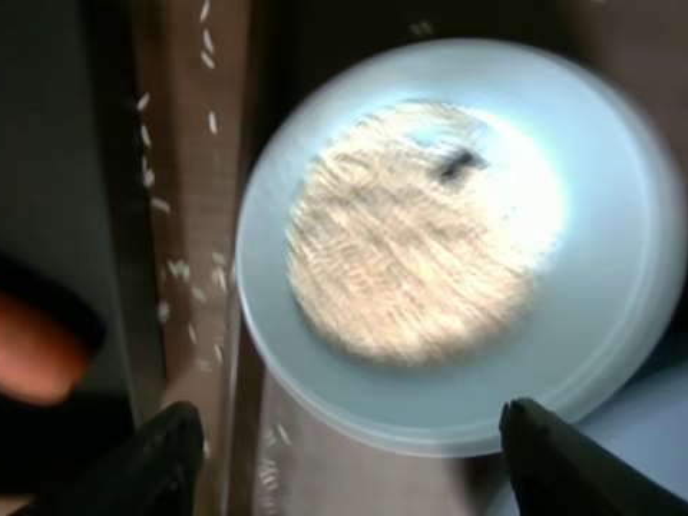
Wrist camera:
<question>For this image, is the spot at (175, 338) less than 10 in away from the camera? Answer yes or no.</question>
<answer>yes</answer>
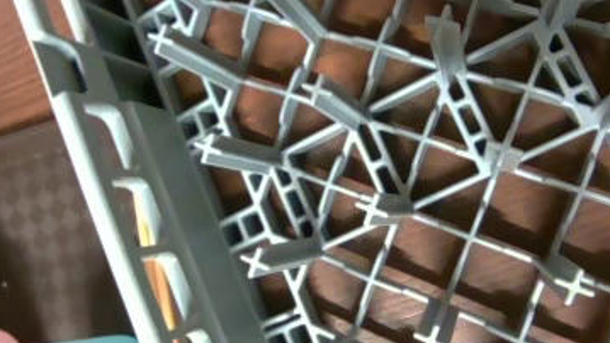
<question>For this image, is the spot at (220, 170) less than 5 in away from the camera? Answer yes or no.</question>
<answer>no</answer>
